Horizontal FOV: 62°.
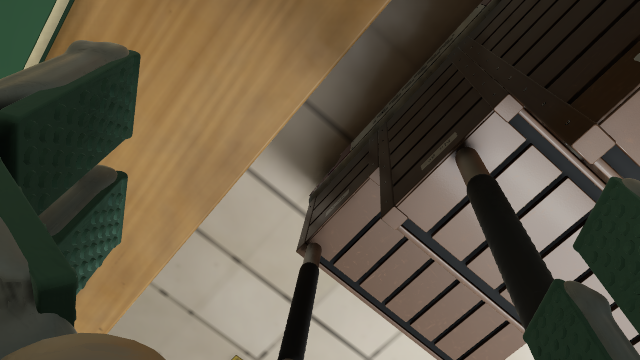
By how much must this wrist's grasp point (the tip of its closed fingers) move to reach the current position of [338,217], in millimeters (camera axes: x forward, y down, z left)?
(912, 66, -28)

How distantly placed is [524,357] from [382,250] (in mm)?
826

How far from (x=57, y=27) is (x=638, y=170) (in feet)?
1.781

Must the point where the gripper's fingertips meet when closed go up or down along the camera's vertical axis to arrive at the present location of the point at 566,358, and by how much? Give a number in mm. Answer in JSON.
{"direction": "down", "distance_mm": 34}

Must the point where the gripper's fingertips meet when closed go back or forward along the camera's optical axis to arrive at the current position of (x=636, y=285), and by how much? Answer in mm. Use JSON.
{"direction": "back", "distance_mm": 23}

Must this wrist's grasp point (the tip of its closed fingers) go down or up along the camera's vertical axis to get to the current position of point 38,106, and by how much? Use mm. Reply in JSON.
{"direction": "up", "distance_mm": 19}

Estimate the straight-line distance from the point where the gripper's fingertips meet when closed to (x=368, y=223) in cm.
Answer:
92.8

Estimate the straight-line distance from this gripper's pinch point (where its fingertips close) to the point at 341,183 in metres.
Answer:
1.033

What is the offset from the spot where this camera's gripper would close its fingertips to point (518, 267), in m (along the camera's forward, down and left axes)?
(0.305, 0.064, -0.155)

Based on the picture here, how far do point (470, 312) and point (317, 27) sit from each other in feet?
2.734

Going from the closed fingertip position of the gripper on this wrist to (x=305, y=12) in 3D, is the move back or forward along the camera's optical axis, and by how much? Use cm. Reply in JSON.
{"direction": "forward", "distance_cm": 31.2}

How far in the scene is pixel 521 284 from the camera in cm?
41.6

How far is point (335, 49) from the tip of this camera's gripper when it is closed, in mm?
342

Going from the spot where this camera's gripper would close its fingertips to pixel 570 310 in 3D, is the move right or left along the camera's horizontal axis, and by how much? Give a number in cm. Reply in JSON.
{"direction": "right", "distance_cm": 5.2}

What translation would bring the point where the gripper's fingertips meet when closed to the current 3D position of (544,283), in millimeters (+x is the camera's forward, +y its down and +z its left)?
(276, 71, -164)

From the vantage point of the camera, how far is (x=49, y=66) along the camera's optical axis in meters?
0.094

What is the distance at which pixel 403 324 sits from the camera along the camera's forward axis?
3.704 ft

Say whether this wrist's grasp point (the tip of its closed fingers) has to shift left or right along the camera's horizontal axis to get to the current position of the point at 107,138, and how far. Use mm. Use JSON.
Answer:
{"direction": "left", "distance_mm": 52}

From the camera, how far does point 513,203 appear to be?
2.470ft

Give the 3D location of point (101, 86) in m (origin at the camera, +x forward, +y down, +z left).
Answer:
(0.100, -0.018, 0.041)
